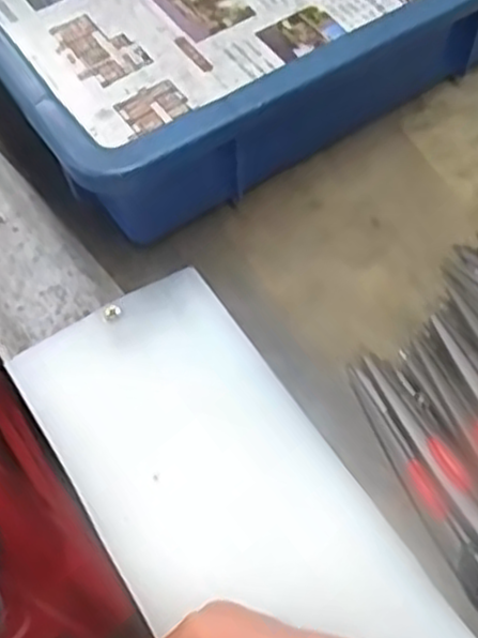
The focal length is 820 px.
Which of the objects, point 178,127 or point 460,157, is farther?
point 460,157

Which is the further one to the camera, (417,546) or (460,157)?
(460,157)

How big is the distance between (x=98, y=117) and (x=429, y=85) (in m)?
0.180

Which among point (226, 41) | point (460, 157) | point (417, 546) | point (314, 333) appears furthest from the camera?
point (226, 41)

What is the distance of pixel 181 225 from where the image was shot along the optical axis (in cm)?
39.5

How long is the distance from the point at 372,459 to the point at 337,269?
0.096 m

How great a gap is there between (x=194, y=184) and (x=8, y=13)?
206 mm

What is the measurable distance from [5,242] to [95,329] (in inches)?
3.01

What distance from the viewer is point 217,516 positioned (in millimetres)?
328

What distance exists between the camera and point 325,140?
0.414m

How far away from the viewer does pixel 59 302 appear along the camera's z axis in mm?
387

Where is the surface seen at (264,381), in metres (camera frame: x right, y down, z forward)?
(0.011, 0.027, 0.354)

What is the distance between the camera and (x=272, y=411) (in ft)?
1.137

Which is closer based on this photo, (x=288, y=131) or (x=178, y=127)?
(x=178, y=127)

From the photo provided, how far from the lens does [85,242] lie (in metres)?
0.404

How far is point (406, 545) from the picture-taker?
0.320 metres

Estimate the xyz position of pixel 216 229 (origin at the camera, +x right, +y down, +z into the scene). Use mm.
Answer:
(-11, -44, 397)

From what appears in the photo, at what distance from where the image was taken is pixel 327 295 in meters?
0.379

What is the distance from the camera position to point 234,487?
0.333m

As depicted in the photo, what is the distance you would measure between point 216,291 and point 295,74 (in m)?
0.104

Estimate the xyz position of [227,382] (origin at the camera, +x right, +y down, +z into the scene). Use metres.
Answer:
(-0.005, 0.027, 0.350)

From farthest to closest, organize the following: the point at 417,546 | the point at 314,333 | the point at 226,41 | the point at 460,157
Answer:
the point at 226,41 > the point at 460,157 > the point at 314,333 > the point at 417,546

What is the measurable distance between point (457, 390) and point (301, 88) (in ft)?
0.473
